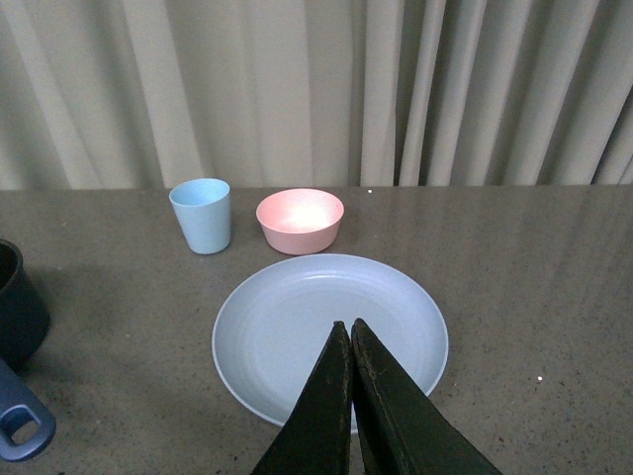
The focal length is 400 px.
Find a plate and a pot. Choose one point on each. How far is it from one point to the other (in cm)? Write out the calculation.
Plate: at (273, 324), depth ≈ 41.7 cm
Pot: at (25, 319), depth ≈ 38.1 cm
Difference in the image plane ≈ 23.9 cm
Depth difference = 41.7 - 38.1 = 3.6 cm
Straight-line distance = √(difference in the image plane² + depth difference²) = √(23.9² + 3.6²) = 24.2 cm
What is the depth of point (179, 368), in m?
0.377
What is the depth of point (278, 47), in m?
0.563
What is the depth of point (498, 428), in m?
0.323
